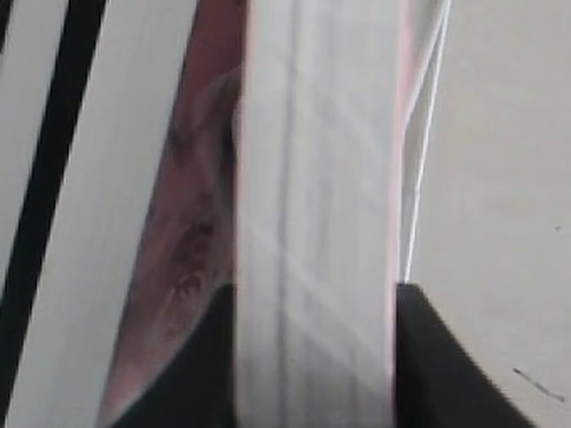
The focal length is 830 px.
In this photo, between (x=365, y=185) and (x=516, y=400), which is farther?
(x=516, y=400)

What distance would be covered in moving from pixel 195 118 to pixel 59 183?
0.030 metres

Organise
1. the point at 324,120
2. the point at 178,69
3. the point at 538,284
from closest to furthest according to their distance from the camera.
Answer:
the point at 324,120
the point at 178,69
the point at 538,284

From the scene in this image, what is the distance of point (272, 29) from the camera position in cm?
8.0

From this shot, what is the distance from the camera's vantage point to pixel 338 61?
3.14 inches

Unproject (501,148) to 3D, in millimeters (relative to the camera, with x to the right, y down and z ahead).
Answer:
(89, -27, 339)

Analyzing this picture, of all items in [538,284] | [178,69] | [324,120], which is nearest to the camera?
[324,120]

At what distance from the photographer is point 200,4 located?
155 millimetres

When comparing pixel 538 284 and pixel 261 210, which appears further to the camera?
pixel 538 284

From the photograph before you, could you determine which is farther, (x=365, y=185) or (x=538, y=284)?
(x=538, y=284)

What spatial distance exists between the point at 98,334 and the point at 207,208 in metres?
0.037

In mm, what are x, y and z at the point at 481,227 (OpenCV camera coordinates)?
(80, 6, 340)

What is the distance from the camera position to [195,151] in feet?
0.543

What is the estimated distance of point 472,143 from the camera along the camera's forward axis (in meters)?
0.342

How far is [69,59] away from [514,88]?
0.223 m

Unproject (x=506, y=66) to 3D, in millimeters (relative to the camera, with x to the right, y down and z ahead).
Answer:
(93, -62, 340)

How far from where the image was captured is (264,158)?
0.082m

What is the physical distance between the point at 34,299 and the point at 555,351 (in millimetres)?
235

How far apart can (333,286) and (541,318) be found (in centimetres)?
27.0

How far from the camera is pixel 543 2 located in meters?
0.337

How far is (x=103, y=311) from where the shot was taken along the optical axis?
0.153 metres

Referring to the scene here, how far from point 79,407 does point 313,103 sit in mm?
93

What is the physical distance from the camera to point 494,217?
1.111ft
